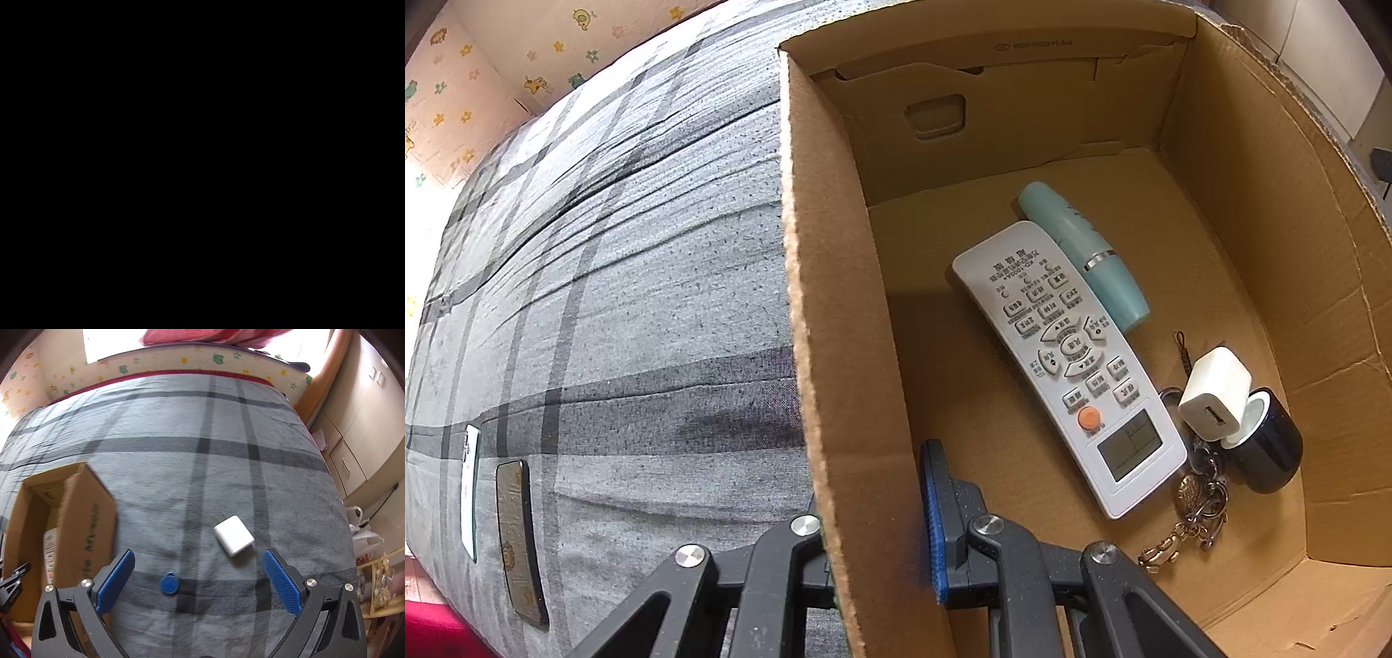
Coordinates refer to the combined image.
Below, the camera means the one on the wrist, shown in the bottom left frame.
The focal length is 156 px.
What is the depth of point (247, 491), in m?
0.280
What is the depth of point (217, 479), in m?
0.290
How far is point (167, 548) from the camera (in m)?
0.226
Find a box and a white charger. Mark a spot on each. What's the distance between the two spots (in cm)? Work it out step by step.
Box: pixel (84, 521), depth ≈ 15.0 cm
White charger: pixel (233, 536), depth ≈ 22.0 cm
Offset in the image plane ≈ 19.2 cm
Depth offset = 22.0 - 15.0 = 7.0 cm
Distance = sqrt(offset in the image plane^2 + depth offset^2) = sqrt(19.2^2 + 7.0^2) = 20.4 cm
